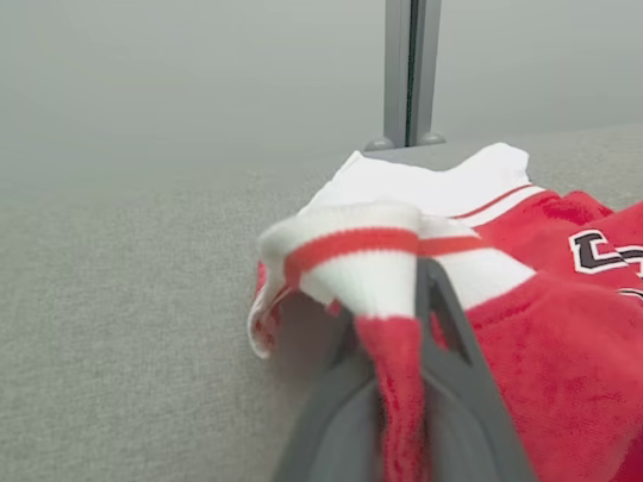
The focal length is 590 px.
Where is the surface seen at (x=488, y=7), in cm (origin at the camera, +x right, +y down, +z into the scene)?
(19.3, -27.1, 65.2)

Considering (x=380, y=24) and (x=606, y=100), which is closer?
(x=380, y=24)

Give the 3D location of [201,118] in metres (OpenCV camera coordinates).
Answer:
(-0.130, -0.136, 0.675)

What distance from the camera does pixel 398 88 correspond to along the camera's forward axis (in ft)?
2.269

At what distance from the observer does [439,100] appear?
0.709 metres

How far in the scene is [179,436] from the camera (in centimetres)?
21.6

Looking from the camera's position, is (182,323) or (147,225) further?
(147,225)

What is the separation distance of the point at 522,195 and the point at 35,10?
51.2 centimetres

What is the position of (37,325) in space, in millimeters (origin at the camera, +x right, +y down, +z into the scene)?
(-122, 37, 274)

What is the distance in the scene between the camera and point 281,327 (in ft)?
0.832

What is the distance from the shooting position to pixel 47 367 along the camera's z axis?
251 millimetres

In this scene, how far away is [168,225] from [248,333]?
0.119 meters

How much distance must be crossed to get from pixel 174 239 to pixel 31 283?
69mm

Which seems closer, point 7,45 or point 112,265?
point 112,265

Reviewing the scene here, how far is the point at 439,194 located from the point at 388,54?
38.8 cm

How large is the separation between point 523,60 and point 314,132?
10.75 inches

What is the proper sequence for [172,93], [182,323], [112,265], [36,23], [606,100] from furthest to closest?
[606,100]
[172,93]
[36,23]
[112,265]
[182,323]

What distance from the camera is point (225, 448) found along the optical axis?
0.210 metres

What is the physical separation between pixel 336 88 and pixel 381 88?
0.054 metres

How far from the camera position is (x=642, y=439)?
0.144 metres

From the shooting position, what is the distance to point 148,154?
68.8 centimetres

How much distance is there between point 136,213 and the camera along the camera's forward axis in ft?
1.186

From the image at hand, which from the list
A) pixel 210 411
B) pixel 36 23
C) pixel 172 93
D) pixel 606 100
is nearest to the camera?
pixel 210 411
